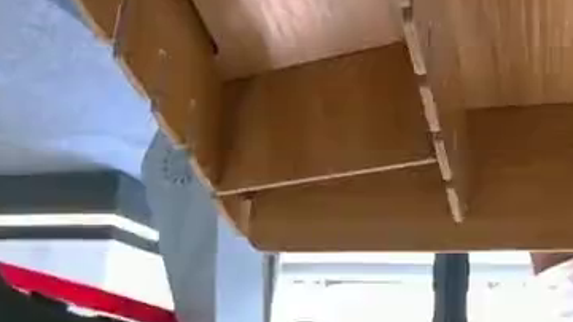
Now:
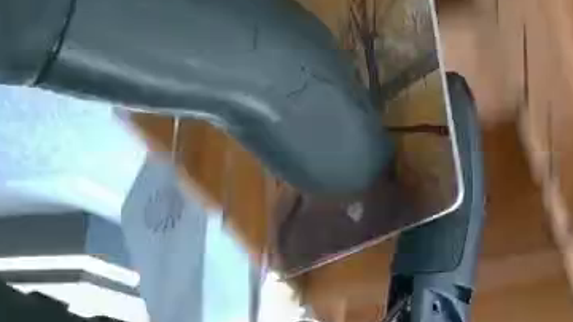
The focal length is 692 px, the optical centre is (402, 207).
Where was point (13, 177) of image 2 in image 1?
[46, 136]
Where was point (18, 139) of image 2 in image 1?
[50, 98]
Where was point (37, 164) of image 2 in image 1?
[68, 124]
